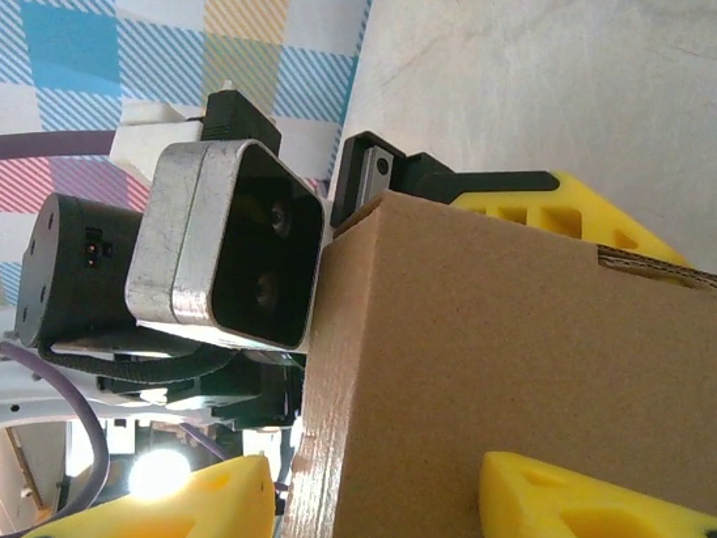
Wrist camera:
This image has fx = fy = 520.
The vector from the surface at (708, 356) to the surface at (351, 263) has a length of 0.076 m.
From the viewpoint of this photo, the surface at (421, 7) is 0.414 m away.
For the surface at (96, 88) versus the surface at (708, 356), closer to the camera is the surface at (708, 356).
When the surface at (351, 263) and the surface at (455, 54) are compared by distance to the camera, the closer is the surface at (351, 263).
